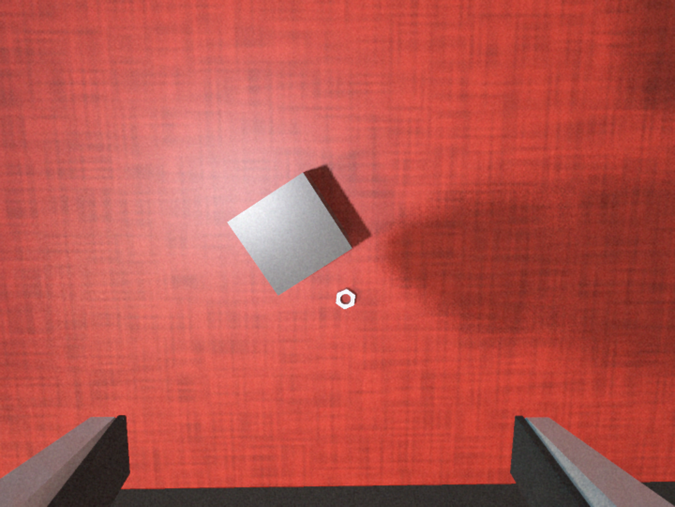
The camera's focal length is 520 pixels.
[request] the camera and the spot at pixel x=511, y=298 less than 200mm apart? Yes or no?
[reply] no
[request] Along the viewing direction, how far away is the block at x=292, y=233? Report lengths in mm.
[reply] The block at x=292, y=233 sits about 321mm away.
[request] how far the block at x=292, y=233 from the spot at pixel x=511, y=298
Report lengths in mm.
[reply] roughly 176mm
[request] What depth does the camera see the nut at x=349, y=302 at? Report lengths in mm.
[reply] Its depth is about 382mm.
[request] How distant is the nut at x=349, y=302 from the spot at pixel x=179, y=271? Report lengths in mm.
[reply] Estimated: 125mm.
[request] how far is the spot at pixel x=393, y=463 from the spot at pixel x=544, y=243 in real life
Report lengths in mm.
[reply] 204mm or so.
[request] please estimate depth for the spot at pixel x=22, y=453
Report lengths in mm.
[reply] Somewhere near 403mm.
